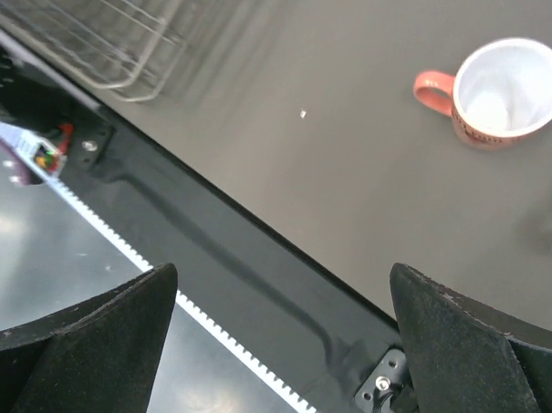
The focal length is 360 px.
Query: Which direction in the camera image, right or left, would you advise sending the gripper so it ends up nearer the orange-lined mug seen at 507,90?
A) right
B) left
Result: A
Query: If a plan requires the orange-lined mug seen at 507,90 to be left of the gripper in the camera view, is that requirement met?
A) no
B) yes
Result: A
